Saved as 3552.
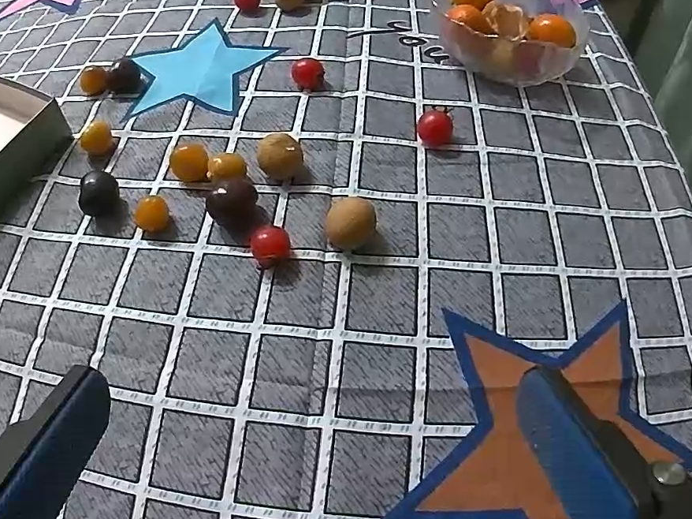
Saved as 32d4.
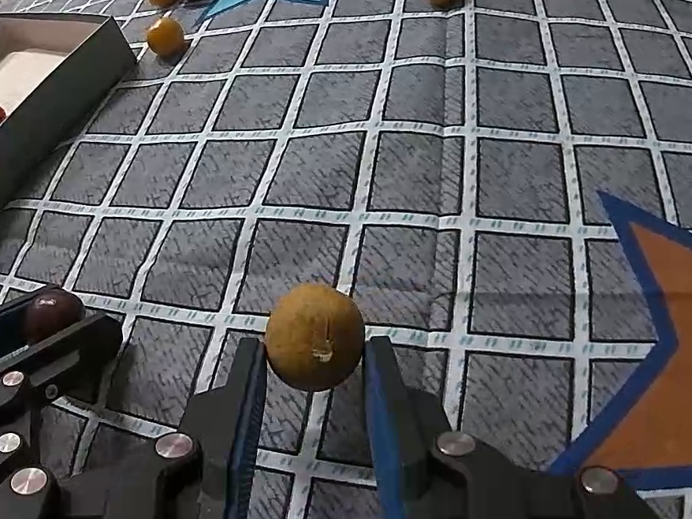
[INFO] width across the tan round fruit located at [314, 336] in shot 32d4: 1.0 inches.
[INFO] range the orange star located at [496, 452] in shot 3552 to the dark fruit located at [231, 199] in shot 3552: 7.0 inches.
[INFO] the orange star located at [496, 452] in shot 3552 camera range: 7.3 inches.
